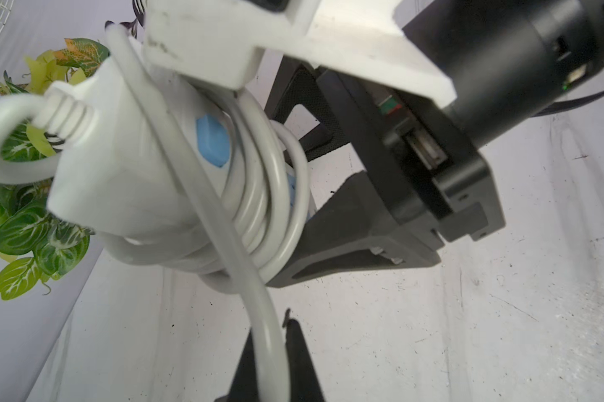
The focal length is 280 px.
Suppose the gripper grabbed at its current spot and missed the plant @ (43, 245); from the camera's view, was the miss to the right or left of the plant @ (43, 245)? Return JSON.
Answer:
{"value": "right"}
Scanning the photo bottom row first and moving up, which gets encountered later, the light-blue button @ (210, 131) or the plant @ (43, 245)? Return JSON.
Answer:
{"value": "the light-blue button"}
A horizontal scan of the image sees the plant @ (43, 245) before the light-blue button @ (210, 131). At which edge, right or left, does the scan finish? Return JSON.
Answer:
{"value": "right"}
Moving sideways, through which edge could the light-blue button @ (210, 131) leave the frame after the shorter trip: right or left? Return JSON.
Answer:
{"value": "left"}
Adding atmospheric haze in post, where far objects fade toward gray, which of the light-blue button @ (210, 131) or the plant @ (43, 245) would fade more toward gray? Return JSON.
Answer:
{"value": "the plant"}
